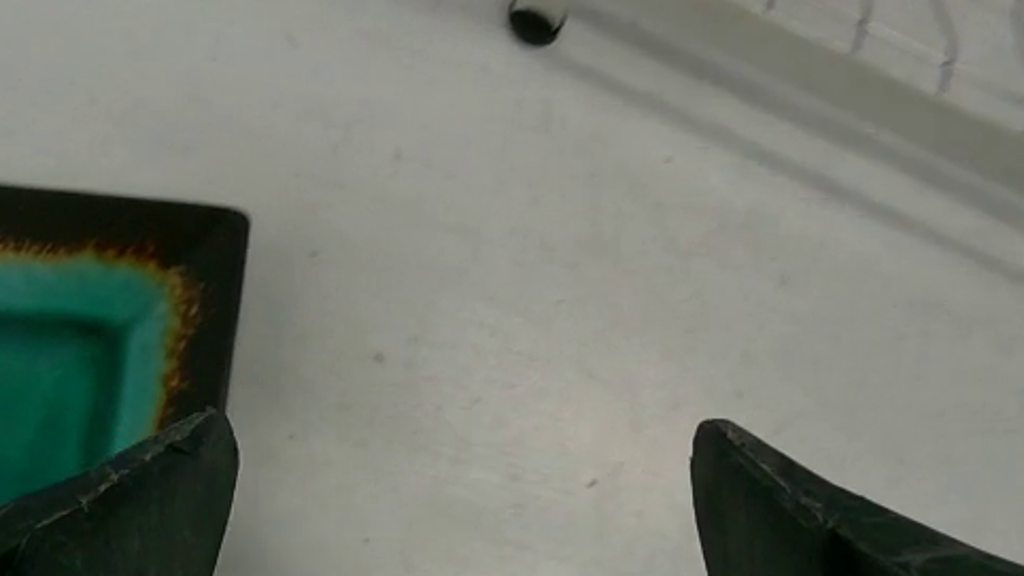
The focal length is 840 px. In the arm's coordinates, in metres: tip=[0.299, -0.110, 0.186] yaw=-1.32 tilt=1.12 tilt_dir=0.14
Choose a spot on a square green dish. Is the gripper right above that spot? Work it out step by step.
Square green dish: pixel (22, 332)
Going straight down, the gripper lands at: (383, 483)
Error right in the image ≈ -0.127 m
Error up in the image ≈ 0.049 m
Image right, in the arm's axes = (cos(yaw), sin(yaw)) = (cos(-1.32), sin(-1.32)) = (0.248, -0.969)
Image up, in the arm's axes = (-sin(yaw), cos(yaw)) = (0.969, 0.248)
Move = error right * image right + error up * image up = -0.127 * (0.248, -0.969) + 0.049 * (0.969, 0.248) = (0.016, 0.135) m
Goal = tip + move = (0.299, -0.110) + (0.016, 0.135) = (0.315, 0.025) m
Distance to move = sqrt(0.016^2 + 0.135^2) = 0.136 m
Lined up (within 0.02 m)? 0.136 >= 0.02, so no
